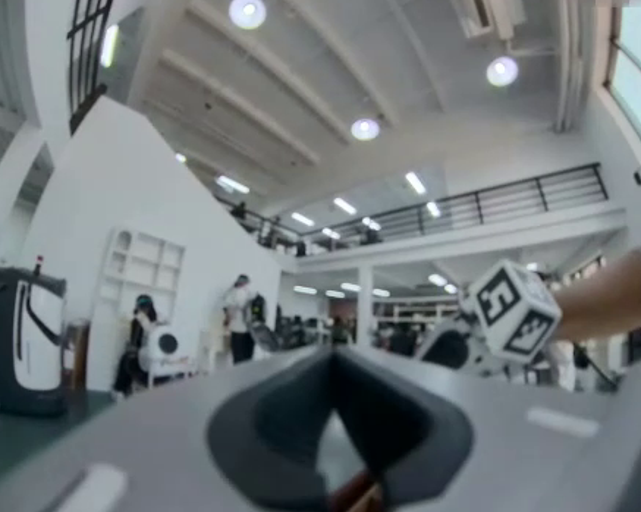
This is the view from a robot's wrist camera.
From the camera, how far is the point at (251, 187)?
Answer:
Approximately 826.3 cm.
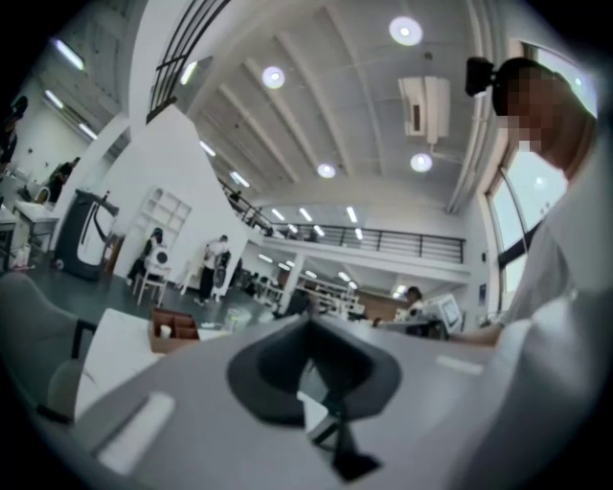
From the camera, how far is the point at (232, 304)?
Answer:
Approximately 355.3 cm.
